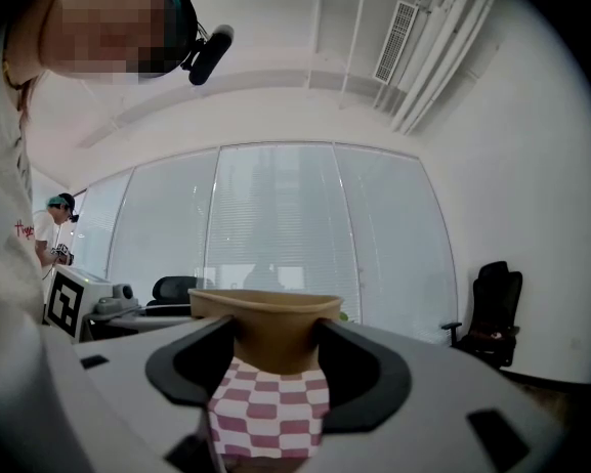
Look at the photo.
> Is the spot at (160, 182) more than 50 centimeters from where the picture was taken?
Yes
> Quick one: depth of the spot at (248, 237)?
102.6 centimeters
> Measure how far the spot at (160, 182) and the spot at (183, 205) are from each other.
43.1 centimeters
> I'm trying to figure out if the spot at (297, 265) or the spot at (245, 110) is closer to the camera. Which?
The spot at (297, 265)
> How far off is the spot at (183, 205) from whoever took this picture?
103.9 centimeters
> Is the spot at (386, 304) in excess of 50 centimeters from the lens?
Yes
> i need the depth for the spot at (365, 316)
92.4 centimeters
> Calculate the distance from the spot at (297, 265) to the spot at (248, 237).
38.7 centimeters
